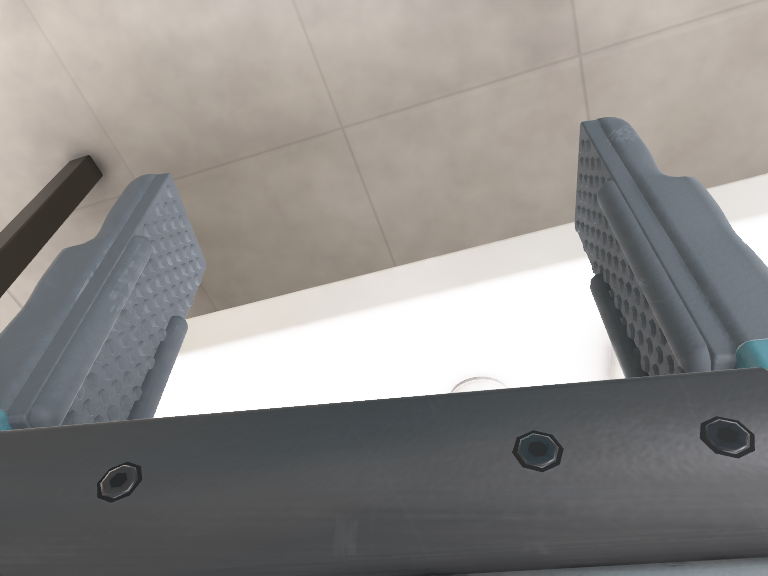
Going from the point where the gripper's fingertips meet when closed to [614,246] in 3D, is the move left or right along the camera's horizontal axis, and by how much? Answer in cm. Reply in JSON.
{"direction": "right", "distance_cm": 4.6}

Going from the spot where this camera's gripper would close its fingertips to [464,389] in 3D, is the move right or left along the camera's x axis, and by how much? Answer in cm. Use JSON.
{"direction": "right", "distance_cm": 5.4}

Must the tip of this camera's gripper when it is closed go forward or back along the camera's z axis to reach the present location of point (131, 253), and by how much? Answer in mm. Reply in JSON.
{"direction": "back", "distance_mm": 30}

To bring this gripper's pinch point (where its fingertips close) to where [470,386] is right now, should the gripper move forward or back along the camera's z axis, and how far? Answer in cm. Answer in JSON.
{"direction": "forward", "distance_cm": 25.4}

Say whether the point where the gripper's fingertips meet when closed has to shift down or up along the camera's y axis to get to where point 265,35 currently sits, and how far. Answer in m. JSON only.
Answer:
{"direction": "up", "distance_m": 0.375}

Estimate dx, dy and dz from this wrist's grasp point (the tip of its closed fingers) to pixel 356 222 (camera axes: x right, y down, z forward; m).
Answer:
(-0.051, -0.102, 1.028)

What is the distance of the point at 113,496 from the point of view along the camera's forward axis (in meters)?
0.06

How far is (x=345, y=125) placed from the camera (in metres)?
1.06

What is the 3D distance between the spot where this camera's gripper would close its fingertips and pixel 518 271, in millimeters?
231

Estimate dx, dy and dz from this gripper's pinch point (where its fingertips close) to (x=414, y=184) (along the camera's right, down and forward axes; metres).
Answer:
(0.057, -0.166, 0.976)

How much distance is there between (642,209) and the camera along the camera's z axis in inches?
4.26

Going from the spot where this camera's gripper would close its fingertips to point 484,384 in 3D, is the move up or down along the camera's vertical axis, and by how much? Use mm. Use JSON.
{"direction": "down", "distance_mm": 85}

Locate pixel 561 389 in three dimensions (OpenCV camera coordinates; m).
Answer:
(0.019, 0.011, 0.067)

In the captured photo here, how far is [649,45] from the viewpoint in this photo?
971 millimetres

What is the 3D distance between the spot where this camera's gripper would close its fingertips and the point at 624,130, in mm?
57

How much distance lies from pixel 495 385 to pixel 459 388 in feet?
0.08

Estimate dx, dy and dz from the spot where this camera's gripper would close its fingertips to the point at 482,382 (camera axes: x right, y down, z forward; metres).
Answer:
(0.066, 0.084, 0.255)

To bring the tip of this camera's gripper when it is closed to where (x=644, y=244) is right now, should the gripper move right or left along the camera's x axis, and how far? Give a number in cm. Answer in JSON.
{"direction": "right", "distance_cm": 4.4}
